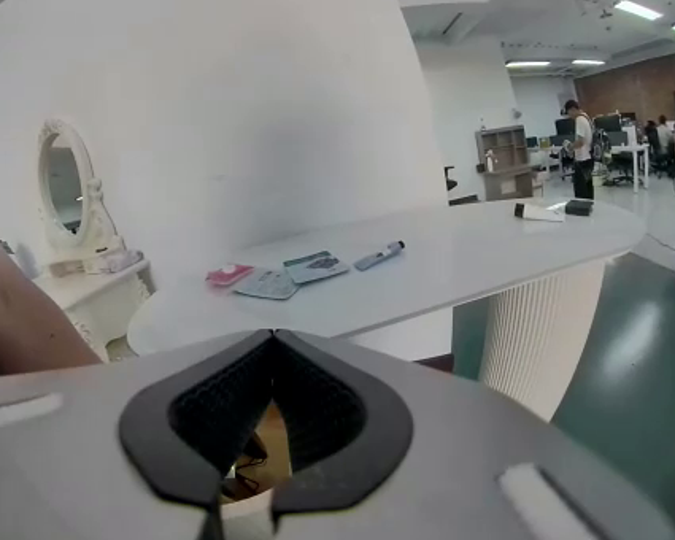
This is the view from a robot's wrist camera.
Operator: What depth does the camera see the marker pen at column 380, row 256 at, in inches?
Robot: It's 19.5 inches away.
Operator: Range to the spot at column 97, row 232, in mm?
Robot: Roughly 769 millimeters from the viewpoint.
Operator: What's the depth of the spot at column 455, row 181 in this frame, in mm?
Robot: I'd estimate 3068 millimeters.
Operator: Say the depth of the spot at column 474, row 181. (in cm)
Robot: Roughly 346.7 centimeters from the viewpoint.
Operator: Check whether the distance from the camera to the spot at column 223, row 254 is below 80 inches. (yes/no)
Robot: yes
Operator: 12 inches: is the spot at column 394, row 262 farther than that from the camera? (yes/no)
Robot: yes
